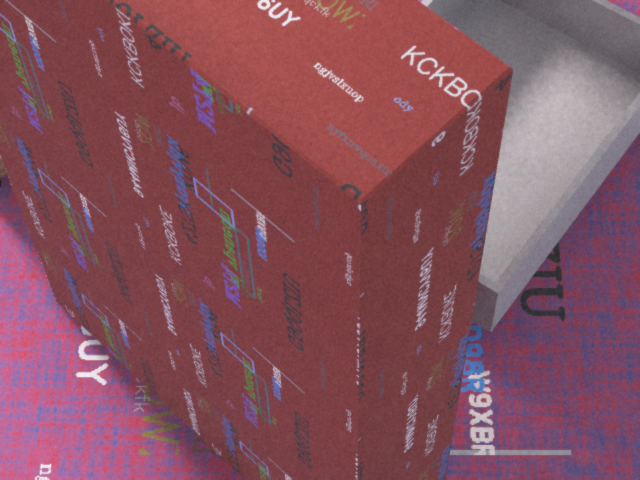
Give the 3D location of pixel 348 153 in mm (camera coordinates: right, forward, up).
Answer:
(7, 332, 20)

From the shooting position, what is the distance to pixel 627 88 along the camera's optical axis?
706 mm

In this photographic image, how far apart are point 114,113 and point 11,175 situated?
0.16 metres

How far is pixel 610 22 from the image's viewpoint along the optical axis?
2.281 feet

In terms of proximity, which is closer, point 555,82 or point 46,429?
point 46,429

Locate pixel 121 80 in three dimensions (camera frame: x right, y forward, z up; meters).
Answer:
(-0.055, 0.390, 0.044)

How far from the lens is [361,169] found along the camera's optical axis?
12.98 inches

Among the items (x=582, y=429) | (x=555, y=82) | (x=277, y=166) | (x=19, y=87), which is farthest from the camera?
(x=555, y=82)

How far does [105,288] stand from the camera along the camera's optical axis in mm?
565

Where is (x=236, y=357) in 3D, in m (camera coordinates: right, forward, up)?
(-0.029, 0.489, -0.041)

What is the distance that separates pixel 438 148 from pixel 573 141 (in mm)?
364

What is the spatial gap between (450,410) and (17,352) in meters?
0.22

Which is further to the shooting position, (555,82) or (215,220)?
(555,82)

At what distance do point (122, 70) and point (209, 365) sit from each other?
0.554 feet

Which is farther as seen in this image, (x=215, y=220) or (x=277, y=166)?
(x=215, y=220)

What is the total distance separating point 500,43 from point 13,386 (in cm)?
29.9

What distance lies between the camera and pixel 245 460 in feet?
1.91

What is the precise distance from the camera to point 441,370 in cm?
47.2

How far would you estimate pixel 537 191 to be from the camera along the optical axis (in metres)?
0.68

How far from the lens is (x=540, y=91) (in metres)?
0.71

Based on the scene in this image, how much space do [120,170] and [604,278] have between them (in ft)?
0.95

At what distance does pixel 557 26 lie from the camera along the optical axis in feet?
2.37

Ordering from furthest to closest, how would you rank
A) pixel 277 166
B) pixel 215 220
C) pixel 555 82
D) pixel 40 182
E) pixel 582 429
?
pixel 555 82 > pixel 582 429 > pixel 40 182 > pixel 215 220 > pixel 277 166
